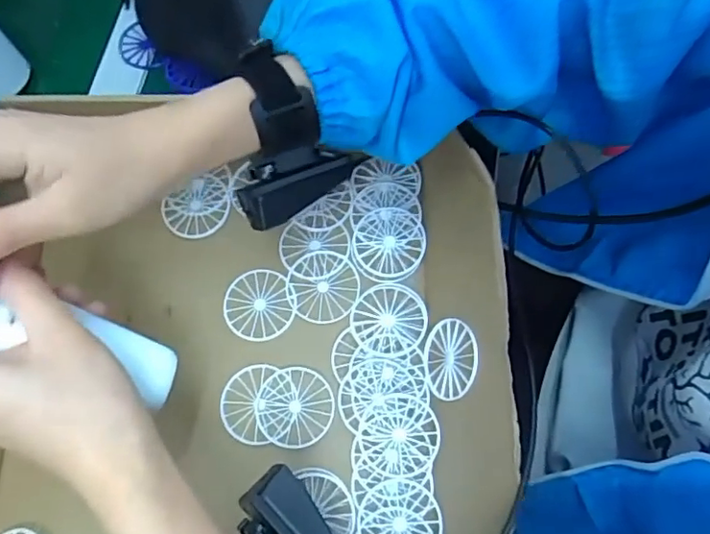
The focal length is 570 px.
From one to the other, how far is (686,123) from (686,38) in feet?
0.21

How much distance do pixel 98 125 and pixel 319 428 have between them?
0.734 ft

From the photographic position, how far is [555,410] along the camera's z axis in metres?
0.48

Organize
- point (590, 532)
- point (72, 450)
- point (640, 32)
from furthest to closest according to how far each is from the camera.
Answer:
point (590, 532)
point (640, 32)
point (72, 450)

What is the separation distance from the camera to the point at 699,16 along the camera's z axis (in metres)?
0.26

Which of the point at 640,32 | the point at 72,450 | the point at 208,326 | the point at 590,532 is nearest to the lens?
the point at 72,450

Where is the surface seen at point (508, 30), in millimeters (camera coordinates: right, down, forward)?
(80, -122, 297)

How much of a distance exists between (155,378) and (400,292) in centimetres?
17.1

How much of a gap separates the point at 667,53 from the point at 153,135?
25.2 centimetres

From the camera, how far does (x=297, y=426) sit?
376 mm

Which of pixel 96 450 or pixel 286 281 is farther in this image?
pixel 286 281

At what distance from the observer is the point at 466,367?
1.157 feet

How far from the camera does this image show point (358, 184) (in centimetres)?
42.7

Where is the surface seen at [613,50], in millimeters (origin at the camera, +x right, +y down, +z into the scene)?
(134, -112, 298)

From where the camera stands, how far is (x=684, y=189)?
1.082 ft

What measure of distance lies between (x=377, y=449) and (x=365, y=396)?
0.03 meters

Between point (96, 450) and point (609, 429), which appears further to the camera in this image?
point (609, 429)

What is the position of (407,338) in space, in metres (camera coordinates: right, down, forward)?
(0.035, 0.048, 0.387)

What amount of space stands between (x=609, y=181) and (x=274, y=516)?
31.6cm

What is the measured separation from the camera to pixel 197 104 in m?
0.30

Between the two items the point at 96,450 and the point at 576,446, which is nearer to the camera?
the point at 96,450

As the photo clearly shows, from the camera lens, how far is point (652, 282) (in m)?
0.36

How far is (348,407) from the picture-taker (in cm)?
37.2
